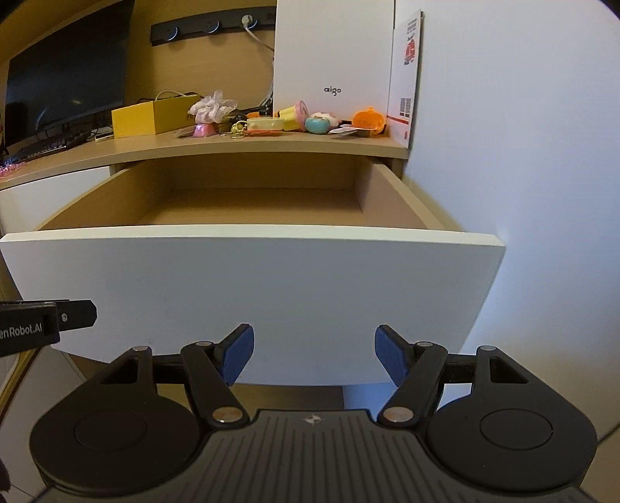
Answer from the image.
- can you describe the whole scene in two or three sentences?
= a white-fronted wooden drawer is pulled open beneath a desk, with black gripper parts with blue tips in front of it. on the desk there's a yellow box, a dark screen, a white box-like item marked aigo and some small colorful objects. a pale wall or panel fills the right side.
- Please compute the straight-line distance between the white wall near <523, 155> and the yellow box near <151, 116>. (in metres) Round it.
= 0.65
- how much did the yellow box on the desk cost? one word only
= unknown
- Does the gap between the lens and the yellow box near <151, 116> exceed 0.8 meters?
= no
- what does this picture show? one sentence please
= a robot gripper's view of an open, empty-looking drawer with a white front, under a wooden desktop with small colorful items on it.
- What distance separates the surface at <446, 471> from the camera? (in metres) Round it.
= 0.04
